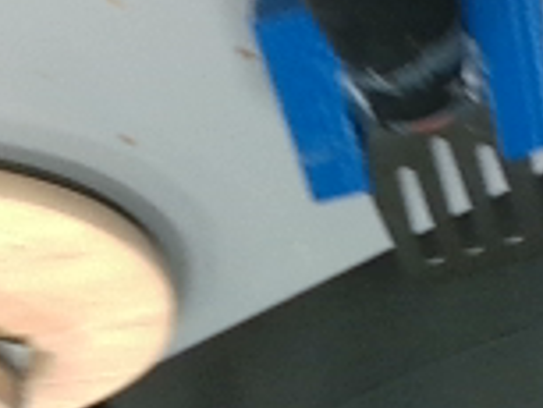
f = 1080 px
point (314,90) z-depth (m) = 0.195
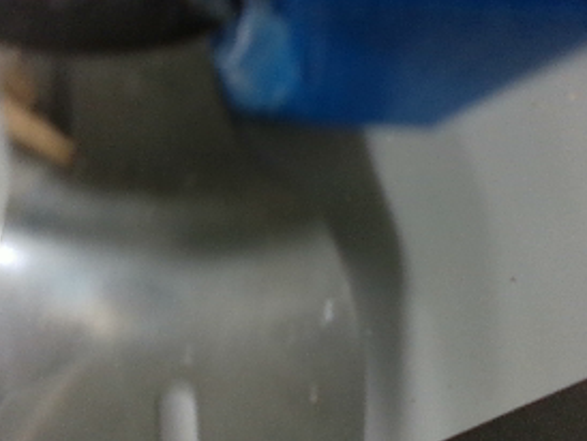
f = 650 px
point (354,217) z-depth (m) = 0.086
